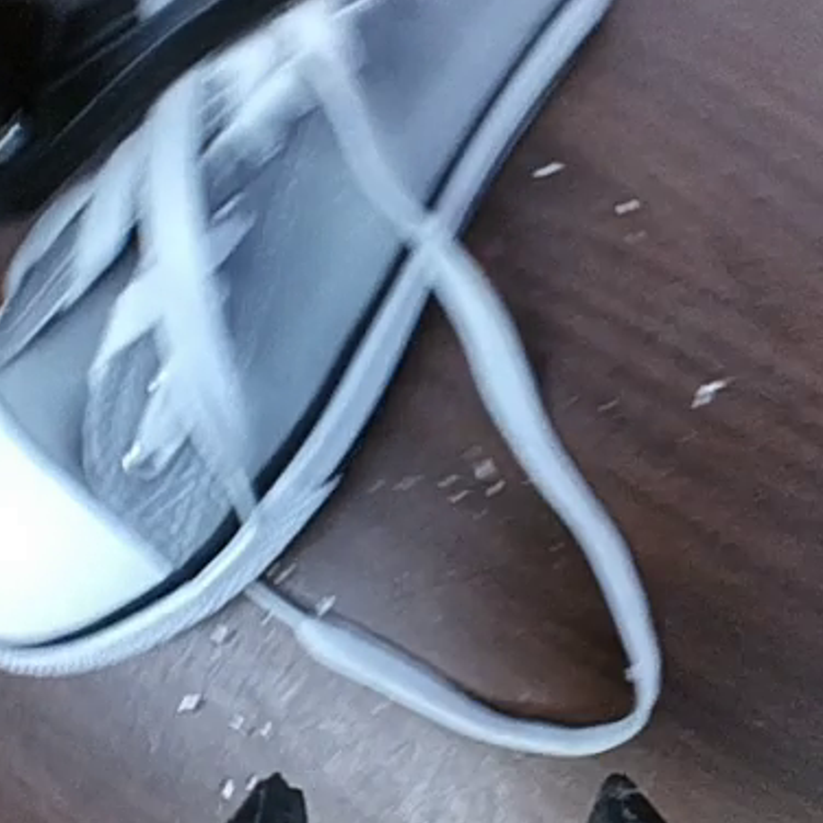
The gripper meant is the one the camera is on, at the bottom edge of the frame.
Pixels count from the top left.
Verify: TCP axis passes within 0.01 metres of the white sole near (305, 484).

no

Along the gripper's forward direction, how far do the fingertips have left to the white sole near (305, 484)?

0.075 metres

